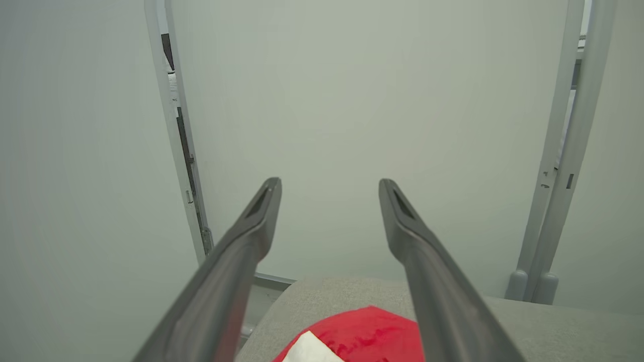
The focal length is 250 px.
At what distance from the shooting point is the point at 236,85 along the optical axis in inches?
27.56

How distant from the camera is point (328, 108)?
25.09 inches

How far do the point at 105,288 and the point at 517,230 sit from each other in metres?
0.897

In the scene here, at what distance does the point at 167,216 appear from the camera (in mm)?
560

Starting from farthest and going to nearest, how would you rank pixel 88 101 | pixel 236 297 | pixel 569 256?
pixel 569 256, pixel 88 101, pixel 236 297

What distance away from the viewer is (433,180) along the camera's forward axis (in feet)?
1.987

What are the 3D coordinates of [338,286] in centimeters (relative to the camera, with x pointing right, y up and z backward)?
(2.9, -19.4, -41.8)

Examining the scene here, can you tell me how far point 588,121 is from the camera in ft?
1.564

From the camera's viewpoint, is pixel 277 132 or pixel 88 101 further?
pixel 277 132

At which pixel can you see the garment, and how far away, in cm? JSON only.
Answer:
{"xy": [363, 332], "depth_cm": 28.7}

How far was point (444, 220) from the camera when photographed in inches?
24.61

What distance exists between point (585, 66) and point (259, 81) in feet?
2.402

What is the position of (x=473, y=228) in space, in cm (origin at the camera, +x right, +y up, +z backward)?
(37.9, -13.8, -60.8)

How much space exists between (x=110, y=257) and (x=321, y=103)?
0.564 meters

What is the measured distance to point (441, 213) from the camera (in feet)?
2.043

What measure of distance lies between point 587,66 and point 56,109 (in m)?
0.971

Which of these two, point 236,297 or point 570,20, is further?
point 570,20

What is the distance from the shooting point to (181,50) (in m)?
0.721
